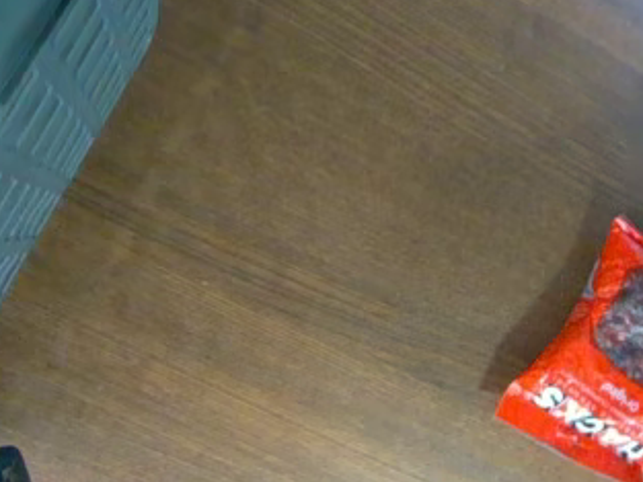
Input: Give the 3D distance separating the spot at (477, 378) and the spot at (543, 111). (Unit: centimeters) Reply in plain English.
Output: The straight-line distance between the spot at (477, 378) and the spot at (543, 111) is 19.8 centimeters.
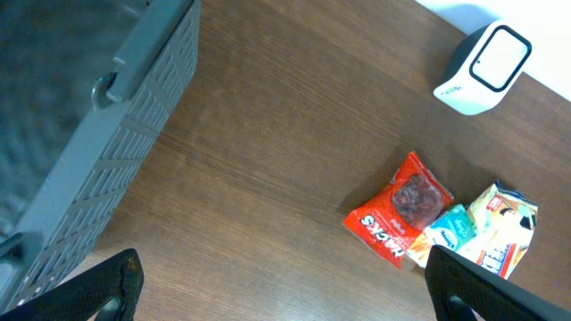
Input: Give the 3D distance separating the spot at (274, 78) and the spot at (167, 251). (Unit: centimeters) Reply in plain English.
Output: The straight-line distance between the spot at (274, 78) and the spot at (167, 251) is 30.3 centimeters.
